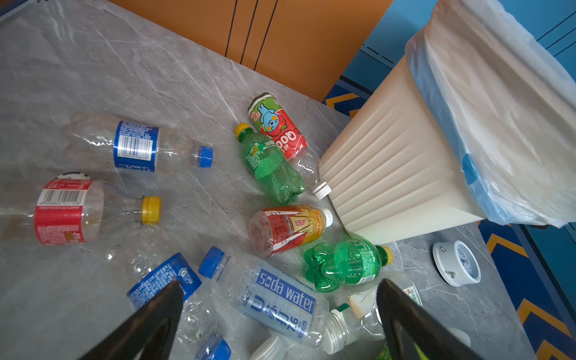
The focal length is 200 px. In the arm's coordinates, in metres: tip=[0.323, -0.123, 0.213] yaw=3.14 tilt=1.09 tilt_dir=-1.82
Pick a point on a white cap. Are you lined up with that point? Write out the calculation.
White cap: pixel (268, 348)
Going straight down, the gripper lands at: (208, 308)
Offset right in the image ≈ 0.064 m
Offset up in the image ≈ -0.036 m
Image right, in the arm's axes = (cos(yaw), sin(yaw)) = (cos(3.14), sin(3.14)) = (-1.000, 0.002)
Image up, in the arm's axes = (-sin(yaw), cos(yaw)) = (-0.002, -1.000)
Move = offset right · image right + offset up · image up = 0.064 · (-1.000, 0.002) + (-0.036) · (-0.002, -1.000) = (-0.064, 0.036) m
New position = tip + move = (0.323, -0.123) + (-0.064, 0.036) = (0.259, -0.087) m
Distance to move = √((-0.064)² + 0.036²) = 0.073 m
Lined up (within 0.02 m)? 0.073 ≥ 0.02, so no
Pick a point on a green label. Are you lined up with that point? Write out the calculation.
Green label: pixel (363, 245)
Going straight down, the gripper lands at: (208, 308)
Offset right in the image ≈ 0.207 m
Offset up in the image ≈ 0.076 m
Image right, in the arm's axes = (cos(yaw), sin(yaw)) = (cos(3.14), sin(3.14)) = (-1.000, 0.002)
Image up, in the arm's axes = (-sin(yaw), cos(yaw)) = (-0.002, -1.000)
Move = offset right · image right + offset up · image up = 0.207 · (-1.000, 0.002) + 0.076 · (-0.002, -1.000) = (-0.207, -0.076) m
New position = tip + move = (0.323, -0.123) + (-0.207, -0.076) = (0.116, -0.199) m
Distance to move = √((-0.207)² + (-0.076)²) = 0.221 m
Lined up (within 0.02 m)? 0.221 ≥ 0.02, so no
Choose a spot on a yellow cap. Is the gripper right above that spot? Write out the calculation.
Yellow cap: pixel (153, 201)
Going straight down, the gripper lands at: (208, 308)
Offset right in the image ≈ -0.086 m
Offset up in the image ≈ 0.097 m
Image right, in the arm's axes = (cos(yaw), sin(yaw)) = (cos(3.14), sin(3.14)) = (-1.000, 0.002)
Image up, in the arm's axes = (-sin(yaw), cos(yaw)) = (-0.002, -1.000)
Move = offset right · image right + offset up · image up = -0.086 · (-1.000, 0.002) + 0.097 · (-0.002, -1.000) = (0.086, -0.097) m
New position = tip + move = (0.323, -0.123) + (0.086, -0.097) = (0.409, -0.220) m
Distance to move = √(0.086² + (-0.097)²) = 0.130 m
Lined up (within 0.02 m)? 0.130 ≥ 0.02, so no
